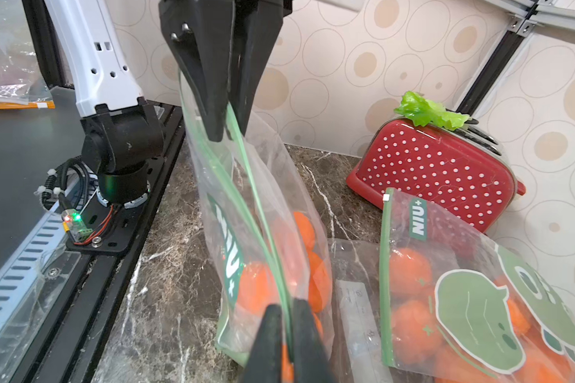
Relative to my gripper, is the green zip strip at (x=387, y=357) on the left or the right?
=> Right!
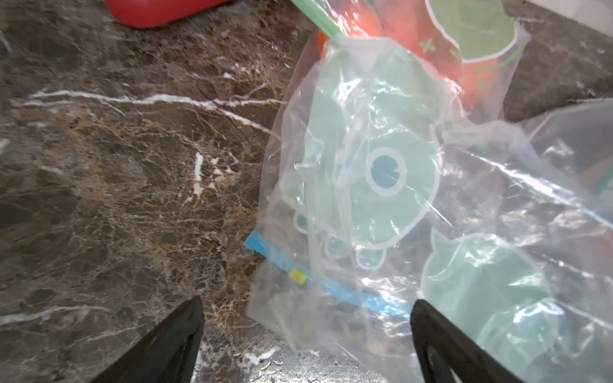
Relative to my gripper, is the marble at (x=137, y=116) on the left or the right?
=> Left!
